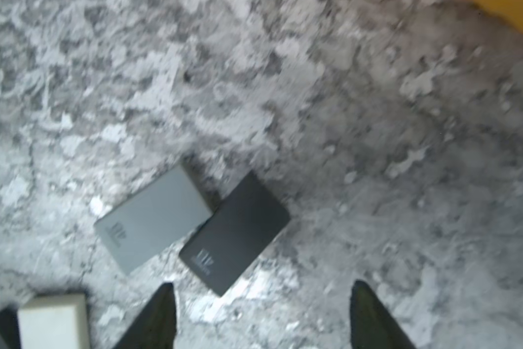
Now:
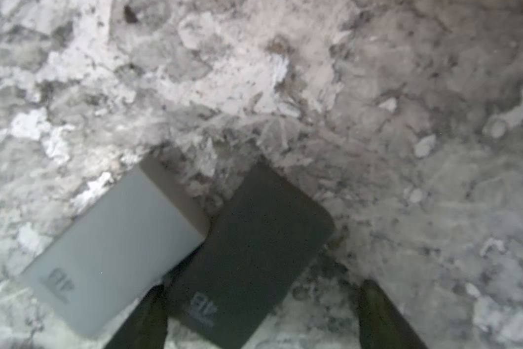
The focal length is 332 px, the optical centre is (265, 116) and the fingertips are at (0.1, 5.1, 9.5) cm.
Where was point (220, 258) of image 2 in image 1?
[219, 230]
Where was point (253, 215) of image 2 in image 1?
[243, 207]
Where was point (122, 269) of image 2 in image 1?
[158, 229]
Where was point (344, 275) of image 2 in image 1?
[295, 256]
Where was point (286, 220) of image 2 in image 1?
[262, 210]
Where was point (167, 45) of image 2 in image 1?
[205, 97]
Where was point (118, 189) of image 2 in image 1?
[163, 180]
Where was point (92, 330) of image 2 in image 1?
[128, 269]
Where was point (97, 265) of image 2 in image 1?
[143, 225]
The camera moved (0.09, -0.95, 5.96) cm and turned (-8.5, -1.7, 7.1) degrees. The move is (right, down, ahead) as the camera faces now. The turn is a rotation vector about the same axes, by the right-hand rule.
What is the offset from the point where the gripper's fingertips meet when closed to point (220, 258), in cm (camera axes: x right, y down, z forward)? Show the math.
Same point in image 1: (219, 230)
Lens distortion: small
Without the rotation = (219, 230) rotated by (8.5, 1.7, -7.1) degrees = (241, 181)
Disparity in y = 181 - 258 = -77 px
Pixels from centre = 181 - 116 = 65 px
Depth = (focal length * move down - pixels from centre * move ahead) / disparity = (332 * (-0.95) - 65 * 5.96) / (-77) = (-315.4 - 387.4) / (-77) = -702.8 / (-77) = 9.1 cm
Right of the camera ~ -1.2 cm
Down from the camera ~ 3.6 cm
From the fingertips = (right, down, depth) - fingertips = (-1.2, 3.6, 9.1) - (0.1, 5.1, 9.5) = (-1.3, -1.5, -0.4) cm
Between the fingers? maybe
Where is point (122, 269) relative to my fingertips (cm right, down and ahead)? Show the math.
Same point in image 1: (158, 229)
Lens distortion: small
Without the rotation = (158, 229) rotated by (8.5, 1.7, -7.1) degrees = (184, 187)
Disparity in y = 187 - 269 = -82 px
Pixels from centre = 187 - 116 = 71 px
Depth = (focal length * move down - pixels from centre * move ahead) / disparity = (332 * (-0.95) - 71 * 5.96) / (-82) = (-315.4 - 423.16) / (-82) = -738.56 / (-82) = 9.0 cm
Right of the camera ~ -3.9 cm
Down from the camera ~ 3.9 cm
From the fingertips = (right, down, depth) - fingertips = (-3.9, 3.9, 9.0) - (0.1, 5.1, 9.5) = (-4.0, -1.2, -0.5) cm
Between the fingers? maybe
